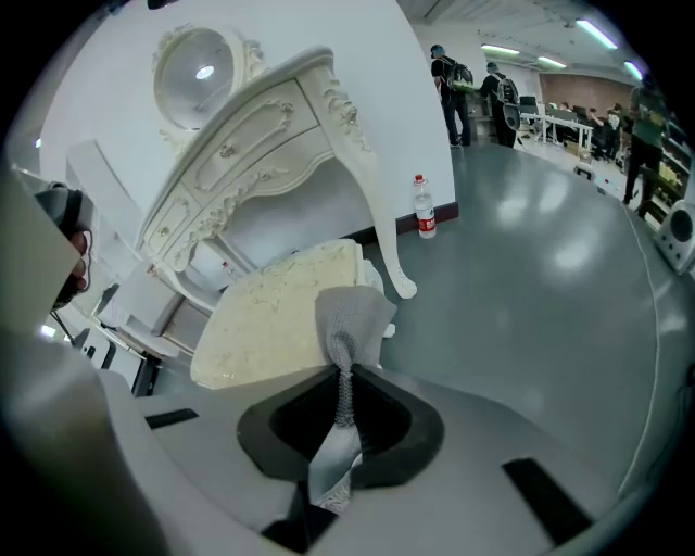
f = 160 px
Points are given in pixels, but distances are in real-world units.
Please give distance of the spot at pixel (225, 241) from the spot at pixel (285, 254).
397 millimeters.
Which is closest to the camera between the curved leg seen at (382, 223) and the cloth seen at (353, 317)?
The cloth.
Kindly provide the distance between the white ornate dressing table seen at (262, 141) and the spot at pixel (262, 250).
825 millimeters.
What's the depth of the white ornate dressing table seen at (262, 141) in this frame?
257 millimeters.
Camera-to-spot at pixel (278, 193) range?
346 millimeters.
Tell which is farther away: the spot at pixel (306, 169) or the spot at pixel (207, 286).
The spot at pixel (207, 286).
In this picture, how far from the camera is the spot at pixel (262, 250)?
983 millimeters.
